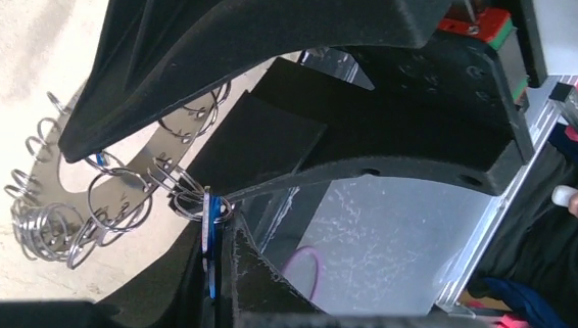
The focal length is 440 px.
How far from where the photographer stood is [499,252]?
3.393 ft

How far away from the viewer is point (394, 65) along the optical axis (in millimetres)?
128

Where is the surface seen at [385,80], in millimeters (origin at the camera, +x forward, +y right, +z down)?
(141, 30, -26)

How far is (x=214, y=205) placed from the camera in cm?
12.9

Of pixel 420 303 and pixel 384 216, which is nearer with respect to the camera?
pixel 384 216

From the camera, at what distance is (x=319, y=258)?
0.53 m

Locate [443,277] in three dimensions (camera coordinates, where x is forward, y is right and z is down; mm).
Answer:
(777, 258, 191)

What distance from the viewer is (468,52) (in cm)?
10.0

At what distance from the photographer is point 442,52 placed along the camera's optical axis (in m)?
0.11

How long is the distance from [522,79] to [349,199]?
0.42 m

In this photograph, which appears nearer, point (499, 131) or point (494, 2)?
point (494, 2)

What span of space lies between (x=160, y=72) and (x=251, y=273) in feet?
0.18

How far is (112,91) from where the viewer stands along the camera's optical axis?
129mm

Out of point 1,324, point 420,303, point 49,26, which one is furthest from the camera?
point 420,303

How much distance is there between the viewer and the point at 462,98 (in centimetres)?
12.2

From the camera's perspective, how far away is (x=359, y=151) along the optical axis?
14.3 centimetres

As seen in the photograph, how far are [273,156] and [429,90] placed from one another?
0.06 metres

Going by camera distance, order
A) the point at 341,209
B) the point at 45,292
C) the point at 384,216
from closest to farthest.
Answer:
the point at 45,292, the point at 341,209, the point at 384,216

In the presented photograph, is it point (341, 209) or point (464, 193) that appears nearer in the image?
point (341, 209)

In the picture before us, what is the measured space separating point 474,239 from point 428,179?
714 mm

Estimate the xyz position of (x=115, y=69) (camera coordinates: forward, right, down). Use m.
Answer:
(0.132, -0.055, -0.030)

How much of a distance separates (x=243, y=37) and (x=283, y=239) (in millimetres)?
400

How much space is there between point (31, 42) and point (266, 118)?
0.19 m
